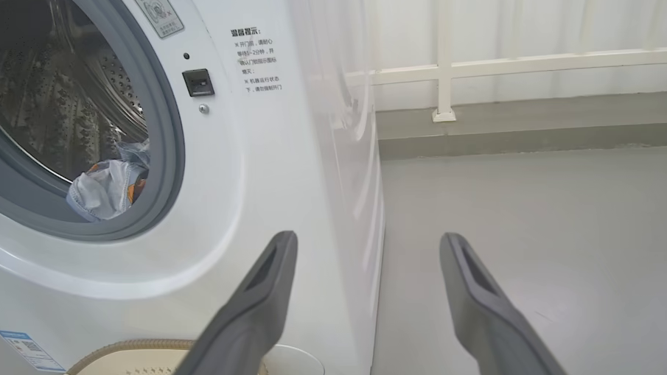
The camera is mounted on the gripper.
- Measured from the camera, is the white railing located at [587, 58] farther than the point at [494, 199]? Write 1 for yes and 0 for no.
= 1
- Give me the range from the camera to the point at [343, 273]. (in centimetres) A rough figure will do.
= 39
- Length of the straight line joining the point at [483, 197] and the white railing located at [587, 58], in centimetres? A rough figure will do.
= 60
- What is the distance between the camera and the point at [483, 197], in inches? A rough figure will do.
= 36
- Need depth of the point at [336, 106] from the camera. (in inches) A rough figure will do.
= 15
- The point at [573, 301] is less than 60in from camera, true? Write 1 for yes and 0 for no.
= 1
